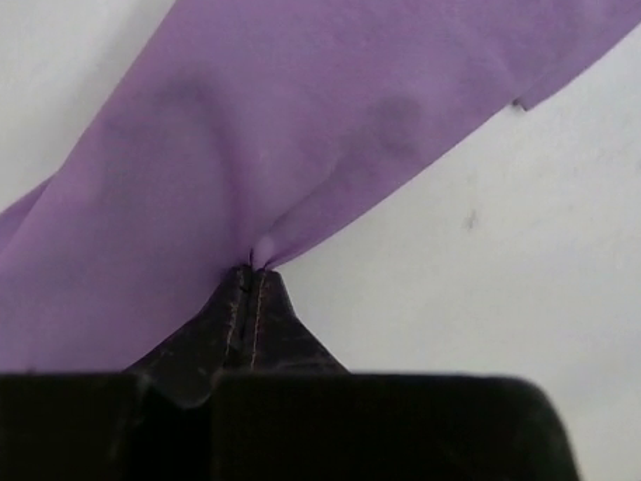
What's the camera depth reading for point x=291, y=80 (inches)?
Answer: About 5.2 inches
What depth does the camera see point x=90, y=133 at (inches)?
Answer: About 5.3 inches
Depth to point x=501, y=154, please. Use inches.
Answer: About 5.9 inches
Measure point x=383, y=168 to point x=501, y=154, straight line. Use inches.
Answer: About 1.3 inches
